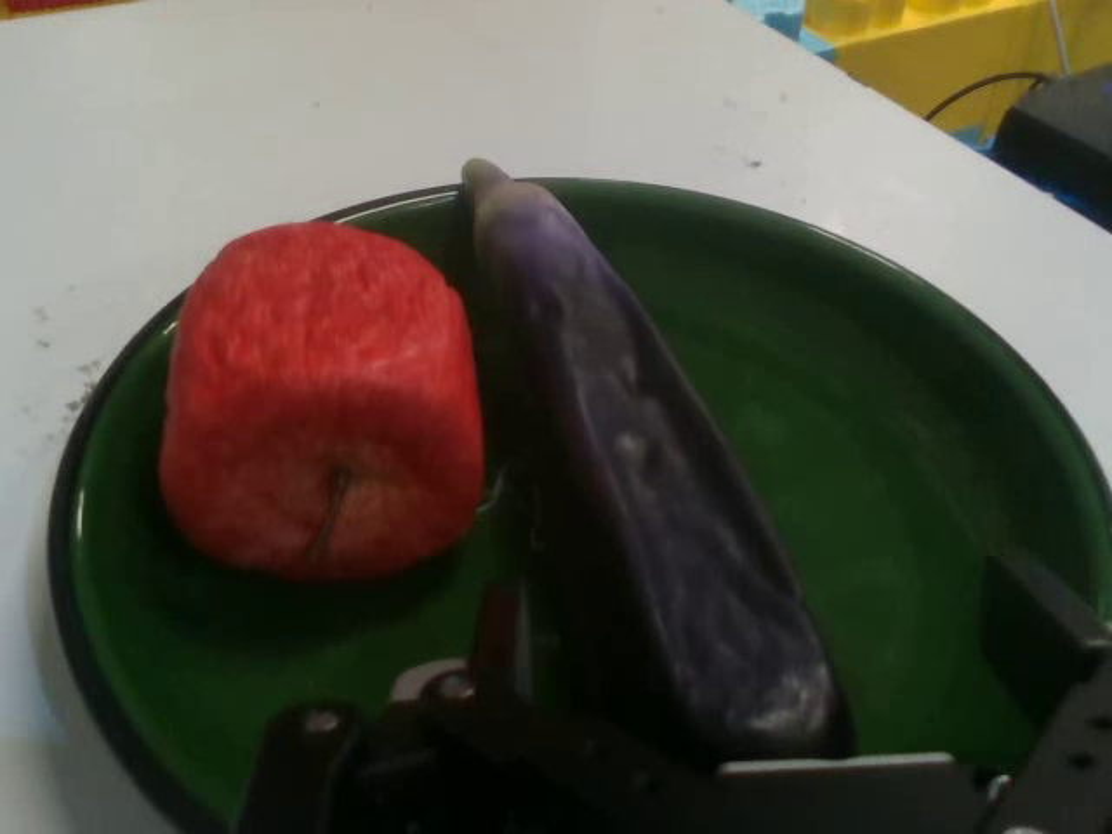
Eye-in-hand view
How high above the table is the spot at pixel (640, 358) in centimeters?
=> 4.0
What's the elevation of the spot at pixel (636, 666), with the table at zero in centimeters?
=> 3.2
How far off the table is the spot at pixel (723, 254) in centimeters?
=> 2.3
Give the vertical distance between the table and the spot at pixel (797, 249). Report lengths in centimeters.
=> 3.0
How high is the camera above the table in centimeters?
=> 19.0
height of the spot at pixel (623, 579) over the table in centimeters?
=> 3.7
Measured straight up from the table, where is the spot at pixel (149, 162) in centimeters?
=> 0.0
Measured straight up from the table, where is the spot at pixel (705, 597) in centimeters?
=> 4.0
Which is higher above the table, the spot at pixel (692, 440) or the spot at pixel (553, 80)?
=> spot at pixel (692, 440)
